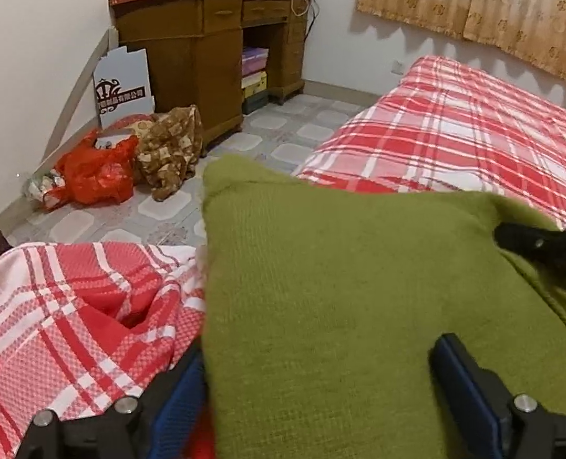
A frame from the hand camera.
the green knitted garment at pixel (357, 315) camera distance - 10.6 cm.
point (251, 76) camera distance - 157.6 cm.
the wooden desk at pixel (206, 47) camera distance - 111.4 cm.
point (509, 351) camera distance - 10.4 cm.
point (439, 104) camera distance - 42.2 cm.
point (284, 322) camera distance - 10.2 cm.
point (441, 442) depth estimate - 7.6 cm.
